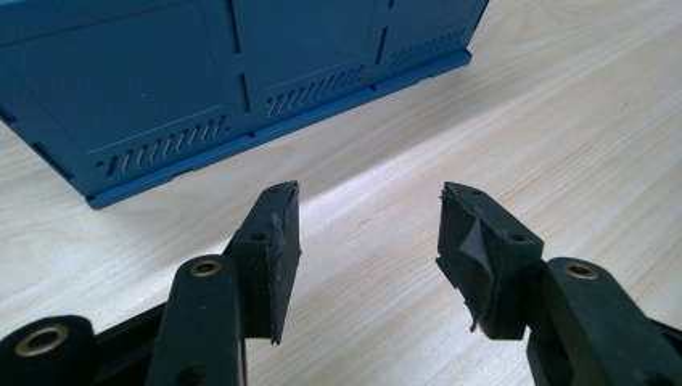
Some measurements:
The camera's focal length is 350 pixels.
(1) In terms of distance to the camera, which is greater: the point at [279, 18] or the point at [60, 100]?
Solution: The point at [279, 18]
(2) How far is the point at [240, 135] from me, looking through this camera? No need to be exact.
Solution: Approx. 189 millimeters
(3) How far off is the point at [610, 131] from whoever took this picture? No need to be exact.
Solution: Approx. 229 millimeters
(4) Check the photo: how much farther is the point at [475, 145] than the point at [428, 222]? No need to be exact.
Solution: Approx. 30 millimeters
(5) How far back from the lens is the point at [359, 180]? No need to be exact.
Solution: Approx. 190 millimeters
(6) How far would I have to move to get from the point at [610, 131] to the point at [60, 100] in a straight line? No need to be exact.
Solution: Approx. 298 millimeters
